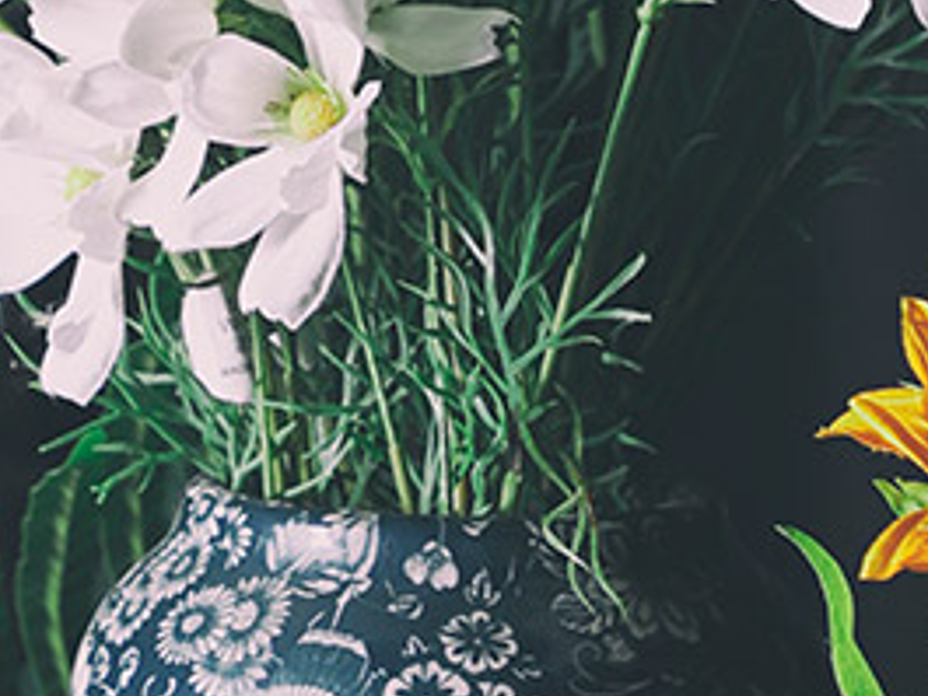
<question>What's the z-distance of the white cosmos flower at (47, 197) from the camera?</question>
<answer>Roughly 1.25 m.</answer>
